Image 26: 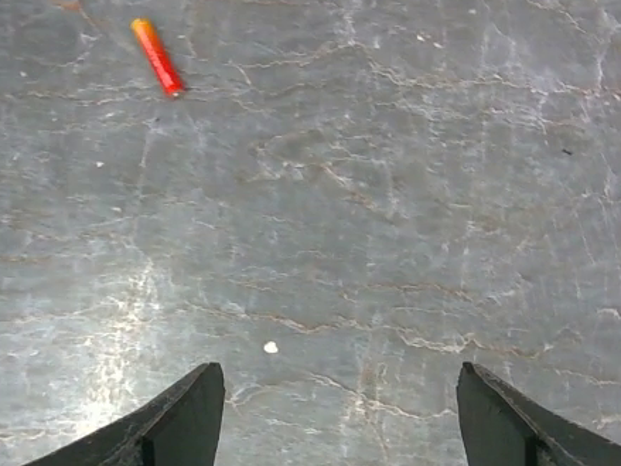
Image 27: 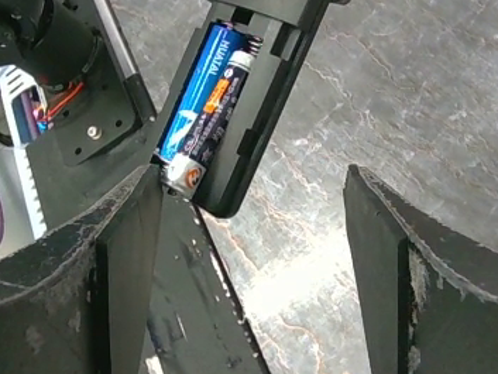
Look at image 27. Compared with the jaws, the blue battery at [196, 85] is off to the left.
